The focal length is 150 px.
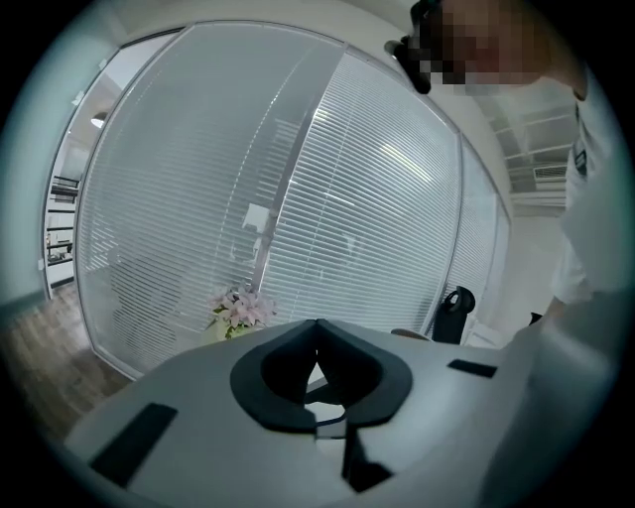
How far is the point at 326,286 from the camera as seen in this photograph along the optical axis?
60.9 centimetres

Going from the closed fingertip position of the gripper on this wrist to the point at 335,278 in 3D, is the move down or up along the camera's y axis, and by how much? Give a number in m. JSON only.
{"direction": "down", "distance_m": 0.057}

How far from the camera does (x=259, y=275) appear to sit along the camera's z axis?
51.0 cm

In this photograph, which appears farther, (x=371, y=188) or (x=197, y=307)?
(x=371, y=188)

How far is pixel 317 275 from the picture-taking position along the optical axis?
1.943 feet

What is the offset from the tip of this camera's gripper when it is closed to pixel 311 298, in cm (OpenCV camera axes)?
(-3.6, 13.7, 48.7)

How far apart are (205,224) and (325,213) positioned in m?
0.444

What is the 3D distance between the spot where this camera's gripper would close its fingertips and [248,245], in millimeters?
466

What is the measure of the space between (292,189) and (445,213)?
94.1cm

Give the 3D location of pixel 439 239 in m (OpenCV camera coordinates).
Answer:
(0.741, -0.075, 0.768)

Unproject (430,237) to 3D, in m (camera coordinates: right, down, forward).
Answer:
(0.646, -0.082, 0.742)

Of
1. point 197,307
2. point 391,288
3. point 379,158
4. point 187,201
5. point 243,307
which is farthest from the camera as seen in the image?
point 391,288

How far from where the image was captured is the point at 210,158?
0.419 m

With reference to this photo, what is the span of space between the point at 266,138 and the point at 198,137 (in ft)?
0.869

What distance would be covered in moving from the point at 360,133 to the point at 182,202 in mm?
791

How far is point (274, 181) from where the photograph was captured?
498mm

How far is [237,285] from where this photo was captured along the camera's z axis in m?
0.498

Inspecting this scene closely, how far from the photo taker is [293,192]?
53.0 centimetres

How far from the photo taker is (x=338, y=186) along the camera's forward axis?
1.882ft

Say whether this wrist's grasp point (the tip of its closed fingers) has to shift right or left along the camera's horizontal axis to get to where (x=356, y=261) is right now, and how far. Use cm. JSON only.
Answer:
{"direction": "right", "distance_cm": 16.0}

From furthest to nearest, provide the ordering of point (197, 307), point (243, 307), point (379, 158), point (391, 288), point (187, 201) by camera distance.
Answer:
point (391, 288) → point (379, 158) → point (197, 307) → point (187, 201) → point (243, 307)

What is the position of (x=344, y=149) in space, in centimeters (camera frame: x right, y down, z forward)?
(11.5, -43.9, 56.1)

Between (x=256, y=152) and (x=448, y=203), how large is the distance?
1123 millimetres

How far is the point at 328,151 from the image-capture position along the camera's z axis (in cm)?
54.5

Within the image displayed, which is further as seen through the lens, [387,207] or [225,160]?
[387,207]

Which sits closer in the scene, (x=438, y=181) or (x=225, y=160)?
(x=225, y=160)

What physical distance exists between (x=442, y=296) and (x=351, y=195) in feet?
2.949
